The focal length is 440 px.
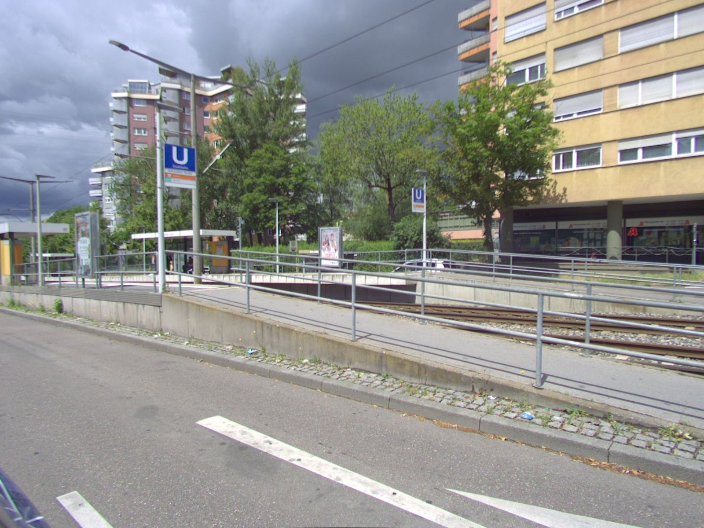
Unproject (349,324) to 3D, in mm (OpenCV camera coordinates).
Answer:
(-38, 902, 6728)

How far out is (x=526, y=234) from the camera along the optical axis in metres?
29.8

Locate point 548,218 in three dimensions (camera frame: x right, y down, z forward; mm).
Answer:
(12726, -2832, 28586)

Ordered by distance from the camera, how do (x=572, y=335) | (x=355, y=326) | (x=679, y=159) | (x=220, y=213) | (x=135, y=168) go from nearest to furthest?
(x=355, y=326) → (x=572, y=335) → (x=679, y=159) → (x=220, y=213) → (x=135, y=168)

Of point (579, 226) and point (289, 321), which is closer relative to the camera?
point (289, 321)

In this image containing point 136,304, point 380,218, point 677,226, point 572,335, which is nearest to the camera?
point 572,335

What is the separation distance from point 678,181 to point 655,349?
1811 centimetres

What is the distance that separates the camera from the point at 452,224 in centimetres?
6571

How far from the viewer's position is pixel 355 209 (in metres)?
56.8

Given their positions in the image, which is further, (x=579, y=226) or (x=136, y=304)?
(x=579, y=226)

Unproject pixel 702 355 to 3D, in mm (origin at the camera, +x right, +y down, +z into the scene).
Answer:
(5435, 1384, 6874)

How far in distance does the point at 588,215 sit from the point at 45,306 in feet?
92.7

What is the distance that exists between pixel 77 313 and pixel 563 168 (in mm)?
24472

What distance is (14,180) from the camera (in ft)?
126

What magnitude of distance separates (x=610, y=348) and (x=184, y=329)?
7.80 metres

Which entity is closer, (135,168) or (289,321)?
(289,321)

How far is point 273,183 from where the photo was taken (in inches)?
1882

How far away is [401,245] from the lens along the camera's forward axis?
30.3 meters

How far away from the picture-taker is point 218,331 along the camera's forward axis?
775 centimetres

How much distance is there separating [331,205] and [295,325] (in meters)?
56.5

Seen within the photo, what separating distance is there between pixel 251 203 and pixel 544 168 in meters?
33.9

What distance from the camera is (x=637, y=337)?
830 centimetres

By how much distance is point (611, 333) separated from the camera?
28.6ft
